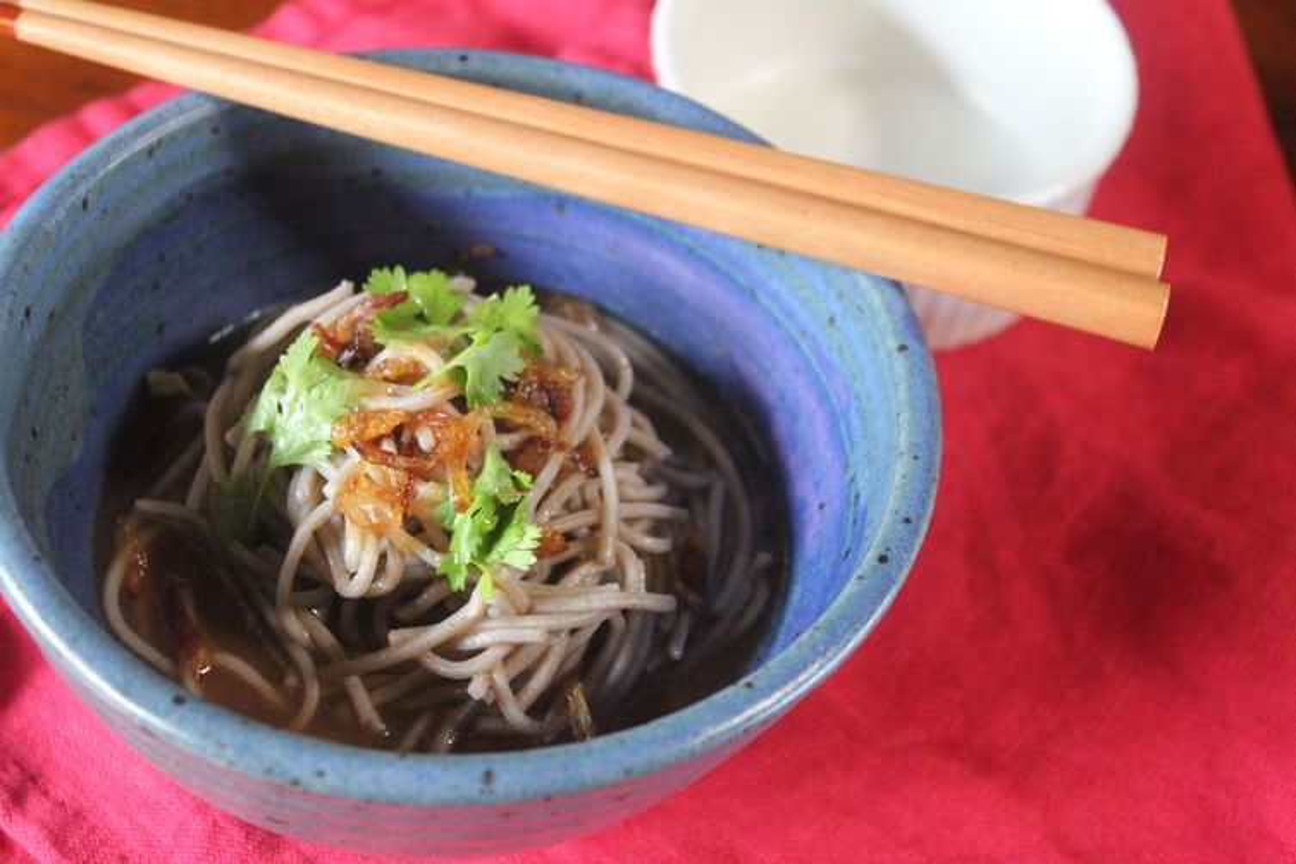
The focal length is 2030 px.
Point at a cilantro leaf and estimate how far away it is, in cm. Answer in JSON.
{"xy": [491, 525], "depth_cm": 30.0}
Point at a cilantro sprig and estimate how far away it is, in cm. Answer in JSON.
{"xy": [463, 329], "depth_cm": 31.8}
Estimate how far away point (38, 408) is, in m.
0.295
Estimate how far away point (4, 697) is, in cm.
32.6
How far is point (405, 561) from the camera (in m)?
0.309
